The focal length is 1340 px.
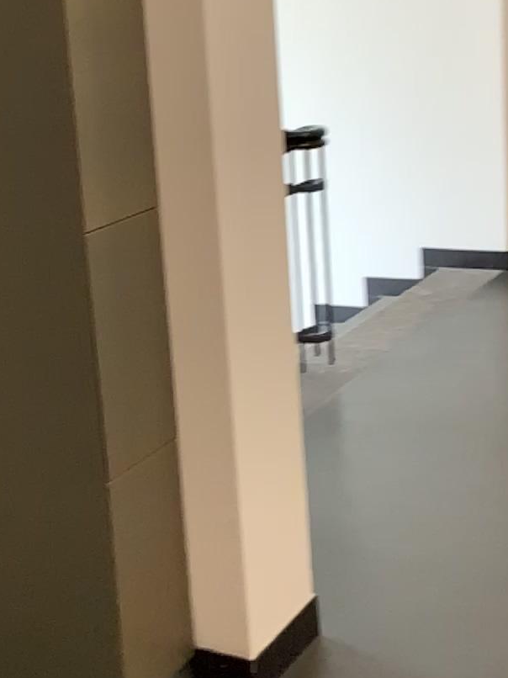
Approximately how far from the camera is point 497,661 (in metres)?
3.07

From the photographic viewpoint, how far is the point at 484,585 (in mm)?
3402

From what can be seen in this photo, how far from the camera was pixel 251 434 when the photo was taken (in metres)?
2.90

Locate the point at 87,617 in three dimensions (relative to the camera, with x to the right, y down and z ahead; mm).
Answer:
(-339, 562, 2763)

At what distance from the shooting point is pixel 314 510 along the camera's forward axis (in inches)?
152

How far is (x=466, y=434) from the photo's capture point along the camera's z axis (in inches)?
172

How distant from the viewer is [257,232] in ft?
9.18

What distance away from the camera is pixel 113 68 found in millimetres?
2505

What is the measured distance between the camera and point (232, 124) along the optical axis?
2.73 metres

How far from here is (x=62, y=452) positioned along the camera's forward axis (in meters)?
2.69
